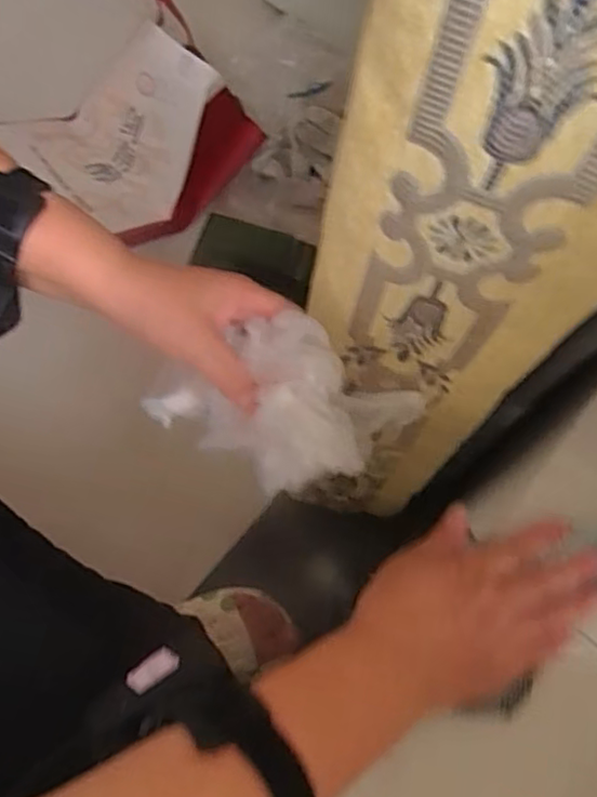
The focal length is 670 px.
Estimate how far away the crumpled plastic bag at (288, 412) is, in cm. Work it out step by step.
Edges: (144, 409), (424, 398)
Actual size ≈ 16.4 cm
Size in pixels = √((424 - 144)² + (409 - 398)²) = 280 px
Depth = focal length × actual size / size in pixels = 670 × 16.4 / 280 = 39.2 cm
